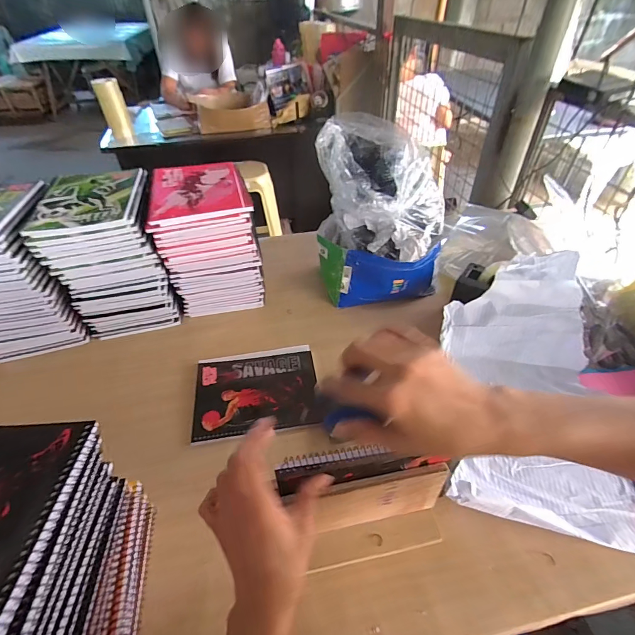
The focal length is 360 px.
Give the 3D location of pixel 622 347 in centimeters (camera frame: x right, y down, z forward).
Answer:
(54.5, 5.5, 64.7)

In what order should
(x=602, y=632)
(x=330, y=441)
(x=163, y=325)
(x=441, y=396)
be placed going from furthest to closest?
(x=602, y=632) → (x=163, y=325) → (x=330, y=441) → (x=441, y=396)

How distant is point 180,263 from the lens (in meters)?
0.642

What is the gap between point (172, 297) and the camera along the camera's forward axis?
0.693 m

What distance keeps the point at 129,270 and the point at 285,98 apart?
210.5 centimetres

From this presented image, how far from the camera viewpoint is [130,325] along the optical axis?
712 mm

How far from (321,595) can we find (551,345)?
0.508 metres

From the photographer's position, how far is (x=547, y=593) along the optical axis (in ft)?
1.297

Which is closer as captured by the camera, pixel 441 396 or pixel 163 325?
pixel 441 396

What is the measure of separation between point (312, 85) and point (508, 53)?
1.664m

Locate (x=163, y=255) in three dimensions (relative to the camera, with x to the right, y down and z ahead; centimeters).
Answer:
(-26.3, -10.5, 61.5)

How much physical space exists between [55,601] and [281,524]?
169 millimetres

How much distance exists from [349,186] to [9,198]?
585 mm

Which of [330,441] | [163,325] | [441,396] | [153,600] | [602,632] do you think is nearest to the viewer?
[441,396]

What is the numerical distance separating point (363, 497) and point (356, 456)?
0.071 m

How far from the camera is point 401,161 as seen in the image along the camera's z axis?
0.592m

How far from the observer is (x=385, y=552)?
41.5 centimetres

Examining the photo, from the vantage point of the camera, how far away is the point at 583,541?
0.421 meters

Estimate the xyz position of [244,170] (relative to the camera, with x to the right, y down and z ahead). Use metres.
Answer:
(-0.419, -0.847, 2.083)

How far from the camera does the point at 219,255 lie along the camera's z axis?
0.655 m

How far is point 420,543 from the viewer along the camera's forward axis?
42.3cm

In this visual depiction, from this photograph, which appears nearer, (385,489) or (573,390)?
(385,489)
